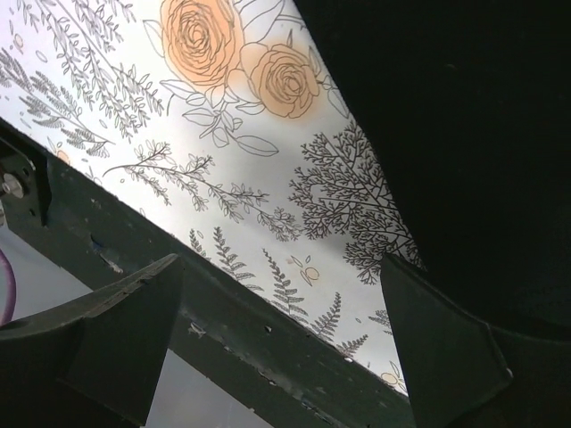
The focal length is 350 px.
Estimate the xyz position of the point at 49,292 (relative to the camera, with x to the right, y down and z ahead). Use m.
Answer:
(-0.234, 0.073, 0.343)

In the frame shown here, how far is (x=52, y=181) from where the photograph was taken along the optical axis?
246mm

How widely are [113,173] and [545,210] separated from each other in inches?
8.25

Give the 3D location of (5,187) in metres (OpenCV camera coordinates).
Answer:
(-0.205, -0.022, 0.254)

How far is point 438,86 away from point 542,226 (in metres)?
0.057

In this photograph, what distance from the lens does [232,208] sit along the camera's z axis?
6.98 inches

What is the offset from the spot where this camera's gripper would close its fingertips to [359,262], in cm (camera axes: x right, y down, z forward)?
(3.5, 0.1, 1.0)

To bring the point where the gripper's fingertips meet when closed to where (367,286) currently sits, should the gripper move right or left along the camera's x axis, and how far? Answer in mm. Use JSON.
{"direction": "right", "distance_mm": 39}

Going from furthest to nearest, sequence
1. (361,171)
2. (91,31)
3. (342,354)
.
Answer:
(342,354) > (91,31) > (361,171)

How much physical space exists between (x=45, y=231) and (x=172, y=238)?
148 millimetres

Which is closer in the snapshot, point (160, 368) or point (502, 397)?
point (502, 397)

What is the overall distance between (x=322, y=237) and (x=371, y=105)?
2.52 inches

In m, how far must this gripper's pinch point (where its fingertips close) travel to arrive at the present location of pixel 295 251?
0.024

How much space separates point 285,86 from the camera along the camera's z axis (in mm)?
134

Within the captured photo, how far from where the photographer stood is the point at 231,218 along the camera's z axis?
0.594 feet

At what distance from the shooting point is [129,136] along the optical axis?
0.185 metres

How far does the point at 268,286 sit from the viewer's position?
194 mm

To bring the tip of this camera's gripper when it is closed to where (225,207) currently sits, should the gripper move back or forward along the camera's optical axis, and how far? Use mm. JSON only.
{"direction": "forward", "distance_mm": 30}

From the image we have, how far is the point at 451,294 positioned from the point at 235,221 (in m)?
0.112

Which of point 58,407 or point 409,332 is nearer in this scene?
point 58,407

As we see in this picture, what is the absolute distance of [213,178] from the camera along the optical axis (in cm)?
17.3

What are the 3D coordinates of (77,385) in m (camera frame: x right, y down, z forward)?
(-0.045, 0.036, 0.074)

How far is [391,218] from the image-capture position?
0.141 metres

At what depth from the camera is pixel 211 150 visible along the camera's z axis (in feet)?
0.542

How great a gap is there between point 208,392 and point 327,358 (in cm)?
14.2

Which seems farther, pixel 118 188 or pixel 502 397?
pixel 118 188

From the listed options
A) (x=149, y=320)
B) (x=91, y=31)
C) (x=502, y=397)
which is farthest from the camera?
(x=91, y=31)
